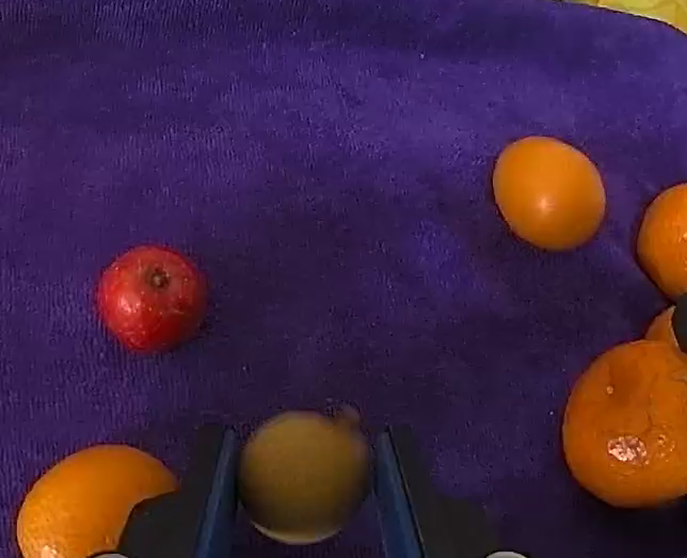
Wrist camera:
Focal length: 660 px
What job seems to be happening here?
Picking up or placing a small round item
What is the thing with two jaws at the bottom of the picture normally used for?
It is used for grasping and picking up objects.
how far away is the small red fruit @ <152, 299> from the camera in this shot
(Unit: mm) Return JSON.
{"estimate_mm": 135}
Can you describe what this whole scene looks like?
Several round orange items, most of them looking like citrus fruits, and a small red fruit are spread over a plush purple cloth. At the bottom, a gripper's two dark jaws are on either side of a round brownish-yellow item. A bit of something yellow shows in the top right corner.
